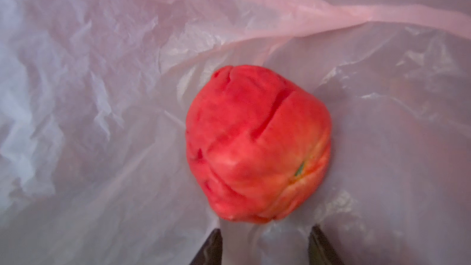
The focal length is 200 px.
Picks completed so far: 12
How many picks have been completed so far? 12 picks
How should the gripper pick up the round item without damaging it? Close around its sides slowly and gently, since it may be soft and could bruise or squash.
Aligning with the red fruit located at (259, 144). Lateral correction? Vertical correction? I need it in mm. left by 0 mm, up by 45 mm
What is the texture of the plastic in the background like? It is thin, shiny and crinkled, with many wrinkles and folds.
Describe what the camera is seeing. A single reddish, tomato-like object rests on crinkled, translucent plastic that fills the background. The tips of two dark gripper fingers show at the bottom edge of the view.
